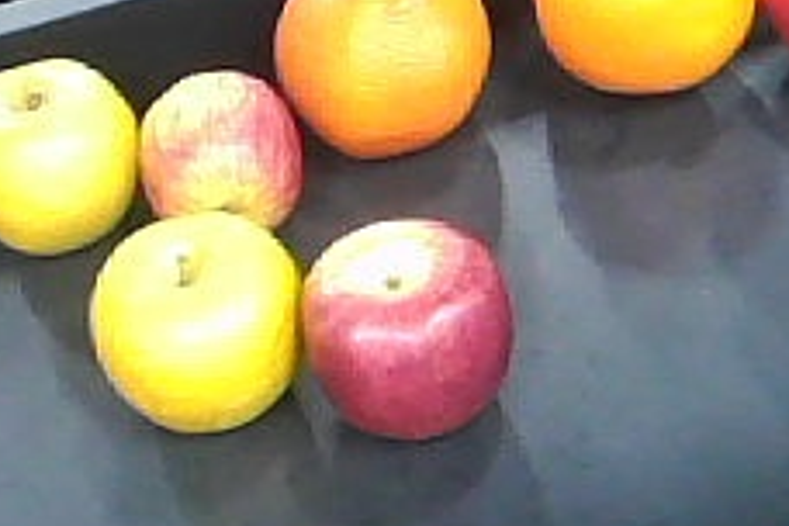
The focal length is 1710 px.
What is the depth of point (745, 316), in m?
0.66
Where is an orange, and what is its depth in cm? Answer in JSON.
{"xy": [382, 46], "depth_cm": 70.6}
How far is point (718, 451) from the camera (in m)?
0.62
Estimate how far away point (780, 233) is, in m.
0.69
